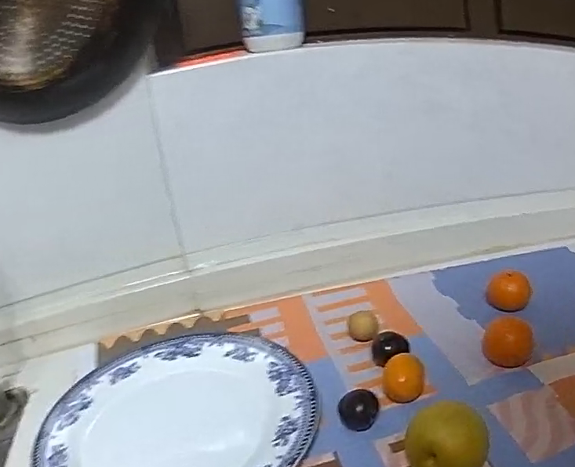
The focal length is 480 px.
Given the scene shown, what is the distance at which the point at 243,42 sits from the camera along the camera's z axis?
19.53 inches

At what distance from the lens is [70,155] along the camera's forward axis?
432mm

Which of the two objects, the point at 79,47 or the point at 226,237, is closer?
the point at 79,47

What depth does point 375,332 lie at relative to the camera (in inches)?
15.54

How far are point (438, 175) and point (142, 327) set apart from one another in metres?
0.356

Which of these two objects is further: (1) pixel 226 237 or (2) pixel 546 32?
(2) pixel 546 32

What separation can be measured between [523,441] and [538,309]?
0.584 feet

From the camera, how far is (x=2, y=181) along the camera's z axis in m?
0.423

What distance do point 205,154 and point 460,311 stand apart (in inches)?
11.11

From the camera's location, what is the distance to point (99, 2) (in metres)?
0.355

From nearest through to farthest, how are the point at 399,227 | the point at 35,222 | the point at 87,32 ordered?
the point at 87,32 → the point at 35,222 → the point at 399,227

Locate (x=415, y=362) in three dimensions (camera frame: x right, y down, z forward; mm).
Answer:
(90, 89, 320)

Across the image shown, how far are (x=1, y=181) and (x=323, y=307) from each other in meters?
0.349

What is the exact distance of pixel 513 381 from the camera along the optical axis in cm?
31.7

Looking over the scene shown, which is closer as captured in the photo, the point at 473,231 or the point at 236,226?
the point at 236,226

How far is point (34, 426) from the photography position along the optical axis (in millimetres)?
353

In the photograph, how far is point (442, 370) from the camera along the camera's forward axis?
1.129 feet

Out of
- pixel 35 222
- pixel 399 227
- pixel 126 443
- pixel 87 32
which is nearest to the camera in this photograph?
pixel 126 443

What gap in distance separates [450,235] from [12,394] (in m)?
0.502

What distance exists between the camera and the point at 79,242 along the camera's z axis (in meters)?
0.461

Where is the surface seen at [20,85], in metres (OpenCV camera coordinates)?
(-0.232, -0.143, 0.367)

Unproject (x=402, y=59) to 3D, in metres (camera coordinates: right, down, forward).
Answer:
(0.113, -0.184, 0.466)

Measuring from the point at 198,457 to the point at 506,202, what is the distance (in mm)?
447
